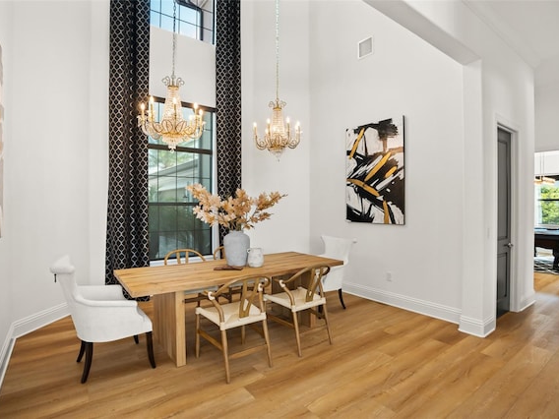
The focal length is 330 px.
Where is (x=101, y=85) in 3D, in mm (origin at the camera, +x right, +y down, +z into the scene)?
(-2264, -1585, 4172)

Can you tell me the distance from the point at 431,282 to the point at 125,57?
4.78 metres

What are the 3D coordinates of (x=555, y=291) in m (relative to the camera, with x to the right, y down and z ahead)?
(4.16, 1.24, 5.09)

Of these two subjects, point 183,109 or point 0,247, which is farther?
point 183,109

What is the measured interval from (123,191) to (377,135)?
11.3 ft

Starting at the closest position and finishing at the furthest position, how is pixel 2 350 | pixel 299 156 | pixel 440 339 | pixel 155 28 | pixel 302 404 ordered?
pixel 302 404 → pixel 2 350 → pixel 440 339 → pixel 155 28 → pixel 299 156

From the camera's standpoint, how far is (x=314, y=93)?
5.58 meters

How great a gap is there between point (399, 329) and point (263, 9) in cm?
524

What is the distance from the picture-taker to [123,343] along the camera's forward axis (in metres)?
3.16

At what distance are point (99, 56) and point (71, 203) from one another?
1.89m

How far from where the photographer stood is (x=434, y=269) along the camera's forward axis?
397cm

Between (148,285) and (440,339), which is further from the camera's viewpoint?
(440,339)

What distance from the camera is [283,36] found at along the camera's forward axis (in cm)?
558

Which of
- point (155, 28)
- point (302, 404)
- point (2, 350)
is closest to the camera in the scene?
point (302, 404)

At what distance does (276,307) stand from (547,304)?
11.9 feet

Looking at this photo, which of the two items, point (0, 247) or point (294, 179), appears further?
point (294, 179)

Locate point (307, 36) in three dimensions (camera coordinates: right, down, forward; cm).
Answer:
(48, -297, 570)

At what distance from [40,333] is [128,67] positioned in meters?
3.35

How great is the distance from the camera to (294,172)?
559 cm

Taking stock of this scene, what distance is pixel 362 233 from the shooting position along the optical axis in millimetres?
4761

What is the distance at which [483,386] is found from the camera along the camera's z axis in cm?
249

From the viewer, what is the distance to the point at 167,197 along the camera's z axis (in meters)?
4.98

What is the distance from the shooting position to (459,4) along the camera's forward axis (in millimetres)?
3061
